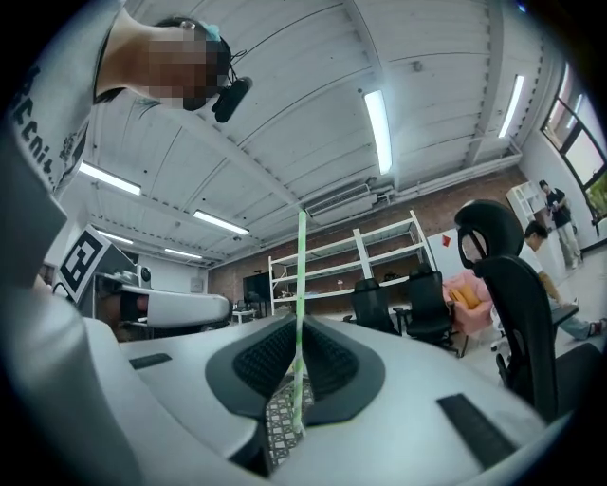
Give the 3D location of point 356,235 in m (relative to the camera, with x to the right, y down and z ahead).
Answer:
(0.748, -0.080, 2.052)

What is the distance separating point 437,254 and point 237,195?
299.5cm

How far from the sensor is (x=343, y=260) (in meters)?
2.54

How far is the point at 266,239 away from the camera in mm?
3639

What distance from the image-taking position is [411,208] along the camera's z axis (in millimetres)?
2182

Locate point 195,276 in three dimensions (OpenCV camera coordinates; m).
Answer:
(-3.769, 1.217, 4.110)

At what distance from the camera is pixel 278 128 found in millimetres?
1282

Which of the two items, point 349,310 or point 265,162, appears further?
point 349,310

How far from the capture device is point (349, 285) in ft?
7.63

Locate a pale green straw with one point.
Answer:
(301,276)

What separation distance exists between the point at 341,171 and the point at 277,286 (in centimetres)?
237.7

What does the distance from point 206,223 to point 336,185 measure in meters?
2.64

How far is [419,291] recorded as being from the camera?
1303 mm

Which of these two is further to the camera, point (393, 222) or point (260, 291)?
point (260, 291)

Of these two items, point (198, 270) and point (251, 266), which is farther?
point (198, 270)

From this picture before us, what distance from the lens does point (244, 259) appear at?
13.212 feet

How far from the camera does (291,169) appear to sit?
1837 millimetres

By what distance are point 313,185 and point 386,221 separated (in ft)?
4.75
